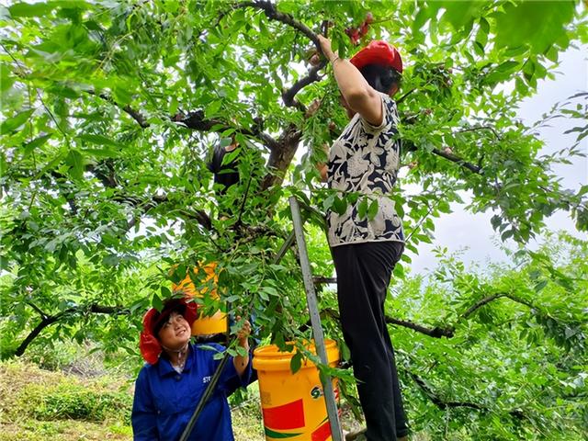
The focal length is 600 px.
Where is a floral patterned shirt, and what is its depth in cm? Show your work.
Pixel: (366, 180)
Edges: (358, 243), (380, 94)
Span in pixels = √((380 − 358)² + (243 − 94)²) = 151 px
Actual span ≈ 57.9 cm
Distance = focal length × actual span / span in pixels = 600 × 57.9 / 151 = 230.1 cm
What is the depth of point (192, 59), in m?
1.824
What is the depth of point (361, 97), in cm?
214.7
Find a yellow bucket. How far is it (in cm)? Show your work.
Pixel: (203, 320)
Edges: (195, 269), (212, 333)
Span in pixels = √((212 − 195)² + (333 − 269)²) = 66 px
Actual span ≈ 31.8 cm
Distance = focal length × actual span / span in pixels = 600 × 31.8 / 66 = 289.1 cm
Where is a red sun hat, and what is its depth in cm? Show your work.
Pixel: (156, 322)
Edges: (141, 354), (186, 299)
Span in pixels = √((186 − 141)² + (354 − 299)²) = 71 px
Actual span ≈ 32.6 cm
Distance = focal length × actual span / span in pixels = 600 × 32.6 / 71 = 275.5 cm
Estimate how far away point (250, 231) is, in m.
2.435
